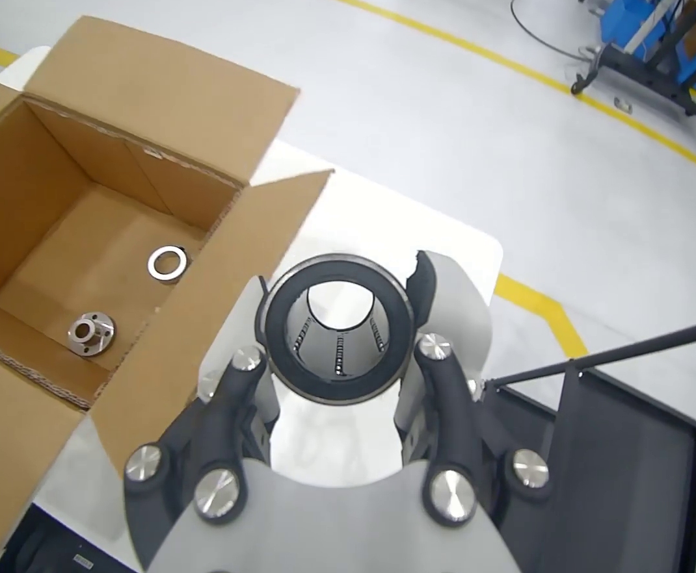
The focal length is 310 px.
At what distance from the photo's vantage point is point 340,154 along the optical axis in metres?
1.308

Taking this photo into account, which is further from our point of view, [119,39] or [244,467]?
[119,39]

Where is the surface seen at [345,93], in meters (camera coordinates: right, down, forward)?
(-0.022, -0.921, 1.453)

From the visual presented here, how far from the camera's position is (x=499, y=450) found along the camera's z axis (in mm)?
72

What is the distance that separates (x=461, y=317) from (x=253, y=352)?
0.064m

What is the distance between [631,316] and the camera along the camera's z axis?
3.834 feet

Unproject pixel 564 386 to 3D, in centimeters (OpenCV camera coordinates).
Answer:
(46.1, 21.6, 64.6)

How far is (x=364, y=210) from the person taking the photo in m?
0.492

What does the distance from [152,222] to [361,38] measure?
1.767 m

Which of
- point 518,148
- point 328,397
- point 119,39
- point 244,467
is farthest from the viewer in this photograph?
point 518,148

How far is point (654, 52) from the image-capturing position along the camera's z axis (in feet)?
5.451

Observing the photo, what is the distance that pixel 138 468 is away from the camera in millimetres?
67

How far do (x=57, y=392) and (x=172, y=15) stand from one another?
218.0cm

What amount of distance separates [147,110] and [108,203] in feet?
0.689

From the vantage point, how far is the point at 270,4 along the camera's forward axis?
5.500 feet

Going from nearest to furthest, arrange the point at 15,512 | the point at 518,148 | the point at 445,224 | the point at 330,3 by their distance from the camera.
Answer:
the point at 15,512 < the point at 445,224 < the point at 518,148 < the point at 330,3

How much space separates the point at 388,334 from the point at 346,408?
1.034 feet

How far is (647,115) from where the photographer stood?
5.596 ft

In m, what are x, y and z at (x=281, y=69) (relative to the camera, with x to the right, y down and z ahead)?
(-0.331, -1.065, 1.478)

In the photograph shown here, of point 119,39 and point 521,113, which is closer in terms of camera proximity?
point 119,39

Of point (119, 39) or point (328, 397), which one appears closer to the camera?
point (328, 397)

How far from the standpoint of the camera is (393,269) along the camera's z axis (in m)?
0.461
